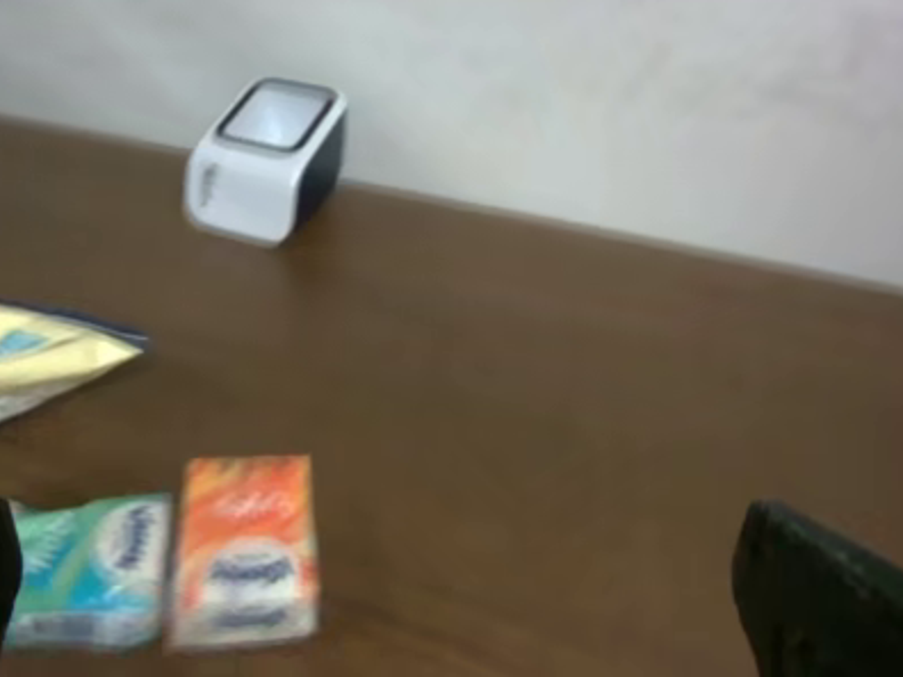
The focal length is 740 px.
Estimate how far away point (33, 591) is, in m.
0.261
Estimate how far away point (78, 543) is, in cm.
27.5
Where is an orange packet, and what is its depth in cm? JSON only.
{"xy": [247, 582], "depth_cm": 26.7}
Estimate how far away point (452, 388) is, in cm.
41.9
